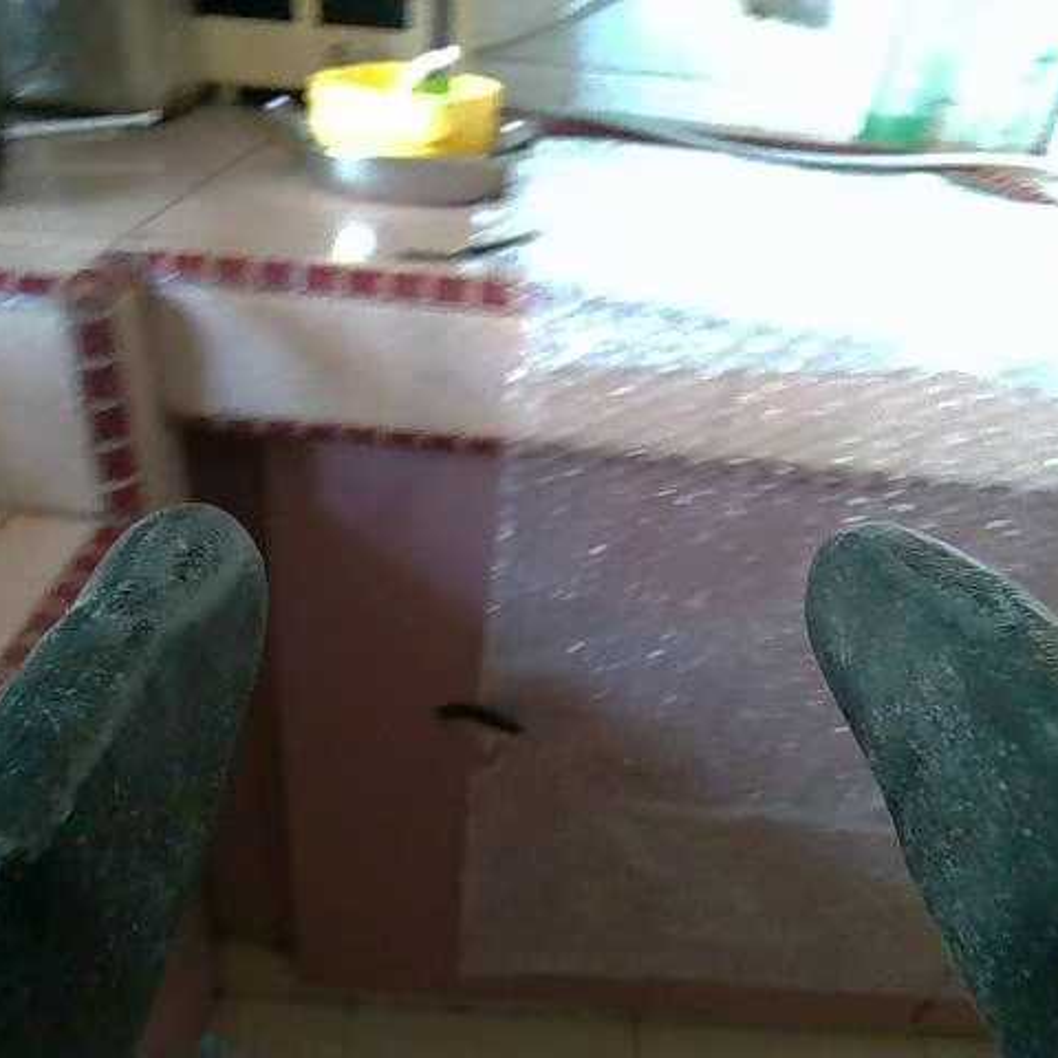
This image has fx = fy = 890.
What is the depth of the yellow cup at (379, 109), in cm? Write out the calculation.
True size ≈ 11.0 cm
Edge pixels: (309, 109), (499, 109)
Size in pixels = 499 − 309 = 190 px
Distance = focal length × true size ÷ size in pixels = 890 × 11.0 ÷ 190 = 51.5 cm
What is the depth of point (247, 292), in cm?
40.8
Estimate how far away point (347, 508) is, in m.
0.50
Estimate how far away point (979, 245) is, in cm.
43.4
